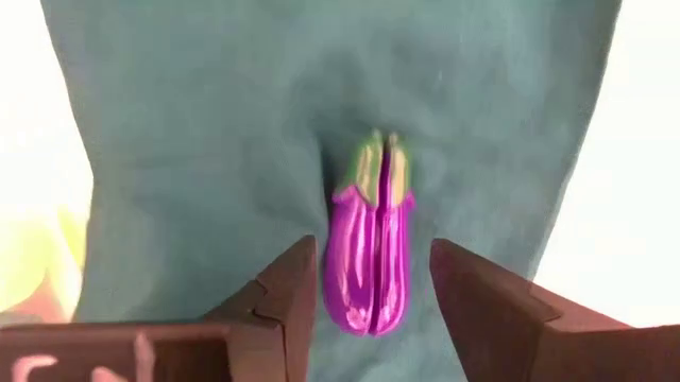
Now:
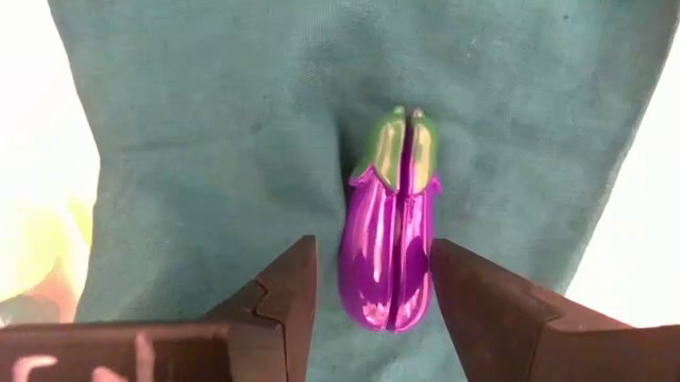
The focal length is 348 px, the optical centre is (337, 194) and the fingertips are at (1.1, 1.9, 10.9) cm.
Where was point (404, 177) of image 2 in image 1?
[382, 194]
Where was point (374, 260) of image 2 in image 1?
[356, 269]
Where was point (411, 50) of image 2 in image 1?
[387, 82]
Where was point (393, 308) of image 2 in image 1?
[375, 313]
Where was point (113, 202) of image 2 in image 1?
[106, 216]
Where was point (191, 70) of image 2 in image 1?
[185, 95]
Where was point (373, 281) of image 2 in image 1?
[356, 288]
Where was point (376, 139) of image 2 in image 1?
[357, 160]
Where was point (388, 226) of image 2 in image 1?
[368, 238]
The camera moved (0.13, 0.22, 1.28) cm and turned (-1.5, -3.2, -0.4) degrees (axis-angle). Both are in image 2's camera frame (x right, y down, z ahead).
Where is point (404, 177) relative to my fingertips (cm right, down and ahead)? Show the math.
Match in image 1: (382, 194)
Lens distortion: small
Without the rotation = (382, 194) rotated by (1.5, 3.2, 0.4) degrees = (402, 185)
Disparity in y = 185 - 177 = 8 px, too small to triangulate
Estimated depth ≈ 11.2 cm
Right of the camera = (x - centre x) * depth / focal length = (404 - 337) * 11.2 / 348 = 2.2 cm
Down from the camera = (y - centre y) * depth / focal length = (177 - 194) * 11.2 / 348 = -0.5 cm
From the fingertips = (right, down, depth) - fingertips = (2.2, -0.5, 11.2) - (1.1, 1.9, 10.9) = (1.1, -2.4, 0.3) cm
Would closing now pinch that exact spot? no
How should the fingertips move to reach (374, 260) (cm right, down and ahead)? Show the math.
Match in image 1: (356, 269)
Lens distortion: small
Without the rotation = (356, 269) rotated by (1.5, 3.2, 0.4) degrees = (375, 260)
Disparity in x = 375 - 374 = 1 px, too small to triangulate
Estimated depth ≈ 11.3 cm
Right of the camera = (x - centre x) * depth / focal length = (374 - 337) * 11.3 / 348 = 1.2 cm
Down from the camera = (y - centre y) * depth / focal length = (260 - 194) * 11.3 / 348 = 2.1 cm
From the fingertips = (right, down, depth) - fingertips = (1.2, 2.1, 11.3) - (1.1, 1.9, 10.9) = (0.1, 0.2, 0.4) cm
Would closing now pinch that exact spot? yes
